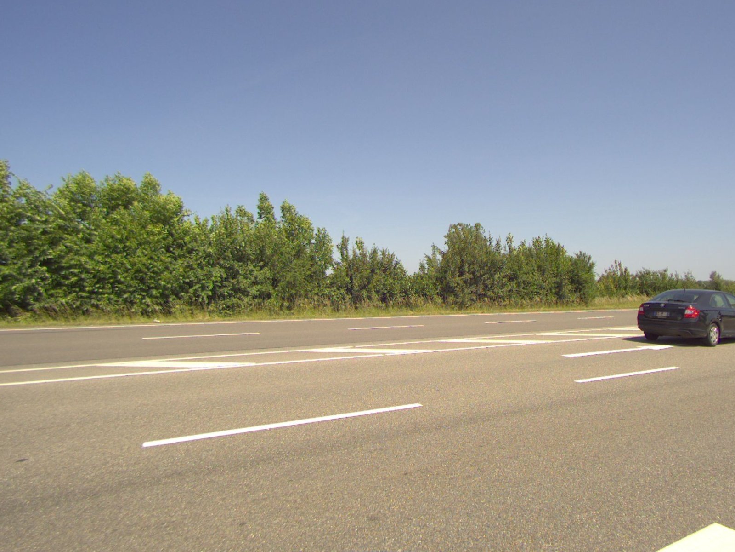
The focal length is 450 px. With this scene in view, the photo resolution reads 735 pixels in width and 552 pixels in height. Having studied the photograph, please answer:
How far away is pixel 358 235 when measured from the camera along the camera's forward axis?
2490cm

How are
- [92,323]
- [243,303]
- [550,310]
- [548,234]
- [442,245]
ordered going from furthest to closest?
[548,234]
[442,245]
[550,310]
[243,303]
[92,323]

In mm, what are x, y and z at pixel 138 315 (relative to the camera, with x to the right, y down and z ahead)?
(-8462, 1398, 16992)

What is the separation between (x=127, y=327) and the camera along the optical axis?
13317mm

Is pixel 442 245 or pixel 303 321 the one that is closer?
pixel 303 321

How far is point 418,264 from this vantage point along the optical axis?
98.5 feet

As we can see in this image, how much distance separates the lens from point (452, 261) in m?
26.3

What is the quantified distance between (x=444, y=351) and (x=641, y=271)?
37.8 m

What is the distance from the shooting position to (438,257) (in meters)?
27.1

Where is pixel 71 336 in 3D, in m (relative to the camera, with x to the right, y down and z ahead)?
(-7.23, 1.41, 11.31)

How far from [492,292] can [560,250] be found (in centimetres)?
821

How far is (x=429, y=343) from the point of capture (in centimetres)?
1073

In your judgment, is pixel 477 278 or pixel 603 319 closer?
pixel 603 319

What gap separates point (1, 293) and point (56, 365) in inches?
450

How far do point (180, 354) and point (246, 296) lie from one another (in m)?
11.5

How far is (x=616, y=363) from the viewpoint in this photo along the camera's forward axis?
8348 millimetres

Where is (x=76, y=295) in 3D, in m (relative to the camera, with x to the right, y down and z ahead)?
(-10.80, 0.70, 17.21)

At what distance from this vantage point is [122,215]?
18190 millimetres

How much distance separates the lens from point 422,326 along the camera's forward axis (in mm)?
14370

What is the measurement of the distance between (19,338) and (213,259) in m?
9.96

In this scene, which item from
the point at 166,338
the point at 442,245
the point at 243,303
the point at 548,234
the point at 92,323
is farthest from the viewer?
the point at 548,234

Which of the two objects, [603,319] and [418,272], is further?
[418,272]

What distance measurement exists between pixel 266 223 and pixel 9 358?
633 inches
